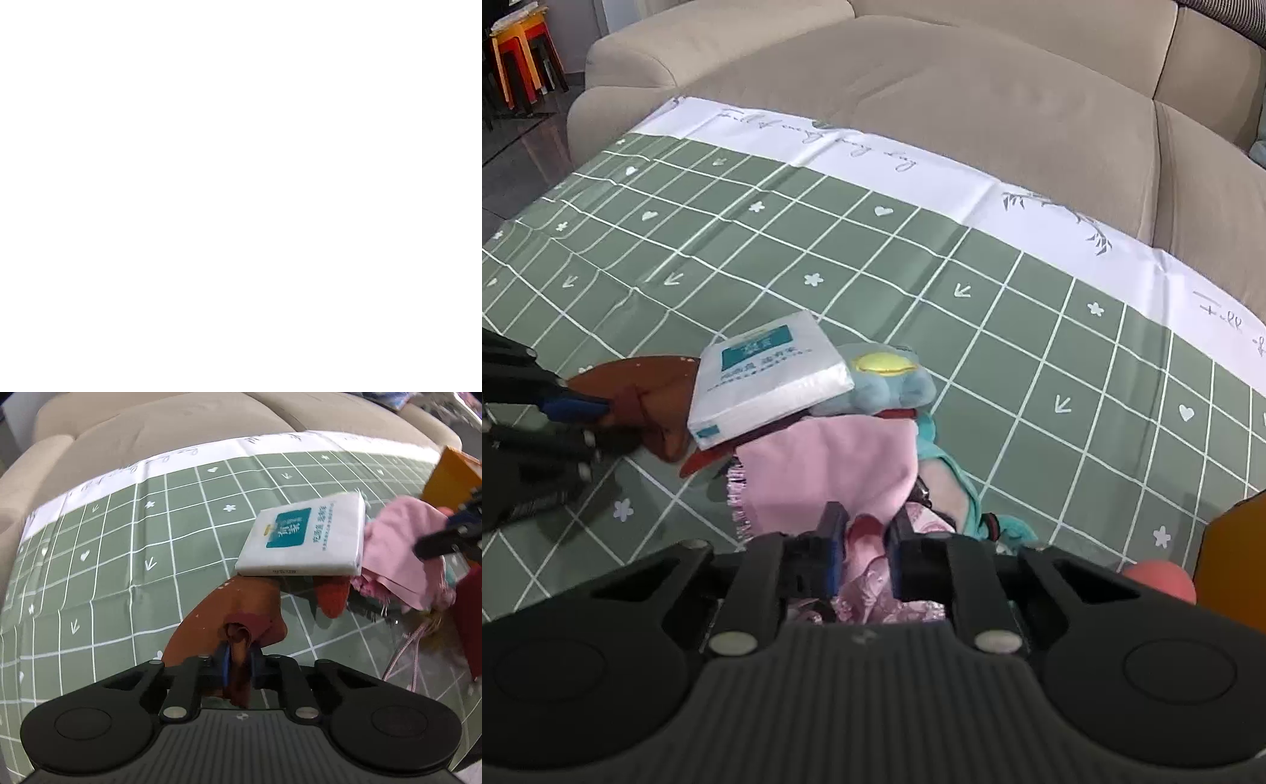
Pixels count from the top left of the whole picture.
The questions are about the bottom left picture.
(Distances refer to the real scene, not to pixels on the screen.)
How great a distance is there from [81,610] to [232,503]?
0.668ft

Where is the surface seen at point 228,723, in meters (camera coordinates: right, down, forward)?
(-0.004, 0.036, 0.054)

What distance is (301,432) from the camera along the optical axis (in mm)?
359

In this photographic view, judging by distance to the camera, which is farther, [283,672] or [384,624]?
[384,624]

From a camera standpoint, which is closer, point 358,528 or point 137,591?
point 358,528

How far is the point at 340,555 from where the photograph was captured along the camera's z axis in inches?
5.08

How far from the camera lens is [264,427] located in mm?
378

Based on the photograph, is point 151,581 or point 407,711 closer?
point 407,711

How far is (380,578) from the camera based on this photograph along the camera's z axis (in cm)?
13.5

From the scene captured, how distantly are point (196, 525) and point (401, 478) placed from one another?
0.37m

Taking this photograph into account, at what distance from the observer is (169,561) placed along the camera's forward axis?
20.8 centimetres

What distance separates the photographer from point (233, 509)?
23.9cm

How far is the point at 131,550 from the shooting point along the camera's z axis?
218 millimetres

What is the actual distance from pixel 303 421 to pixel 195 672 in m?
0.59

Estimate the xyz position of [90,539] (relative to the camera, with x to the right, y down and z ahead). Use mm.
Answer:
(-193, -68, 233)

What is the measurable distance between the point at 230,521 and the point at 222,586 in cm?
8.4

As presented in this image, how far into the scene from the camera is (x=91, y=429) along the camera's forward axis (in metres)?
0.55
